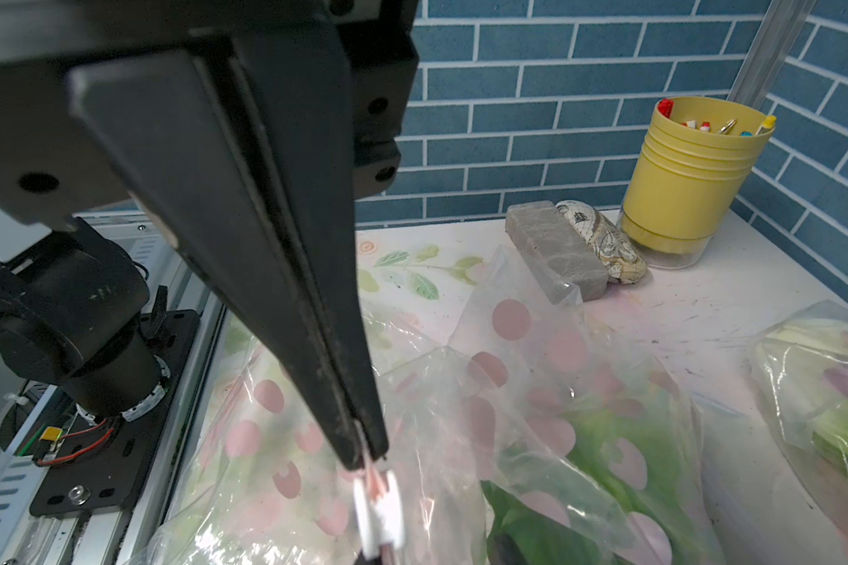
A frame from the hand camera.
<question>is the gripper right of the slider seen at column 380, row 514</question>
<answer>Yes</answer>
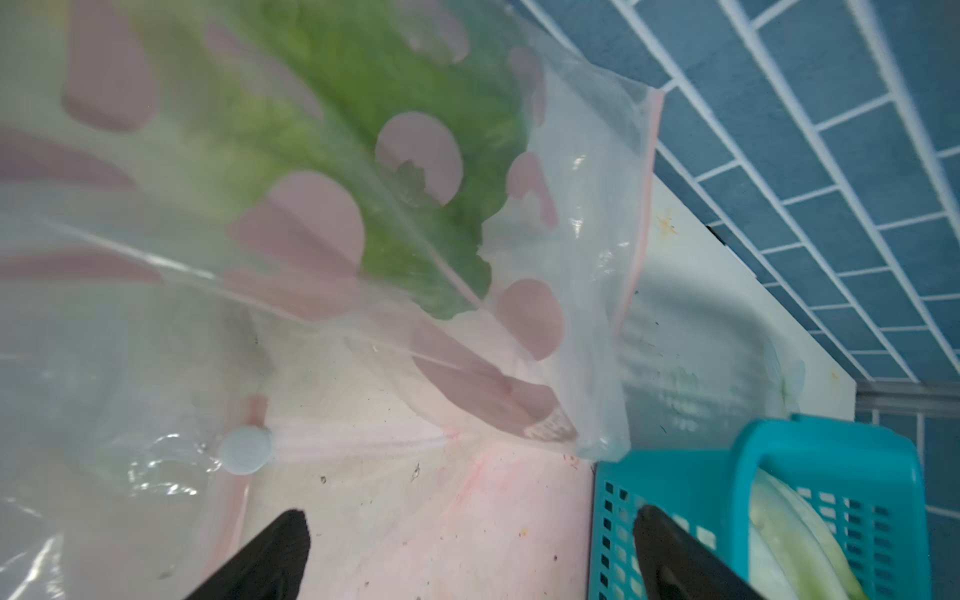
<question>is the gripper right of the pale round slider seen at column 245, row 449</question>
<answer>Yes</answer>
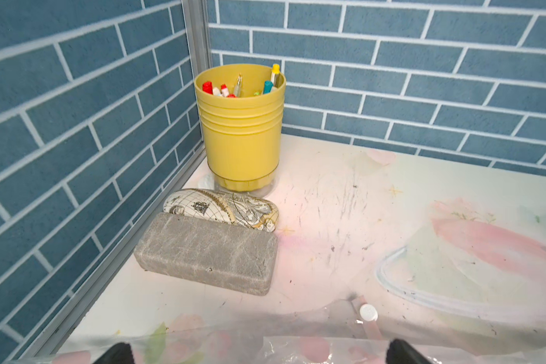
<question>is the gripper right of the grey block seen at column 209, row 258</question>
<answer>Yes</answer>
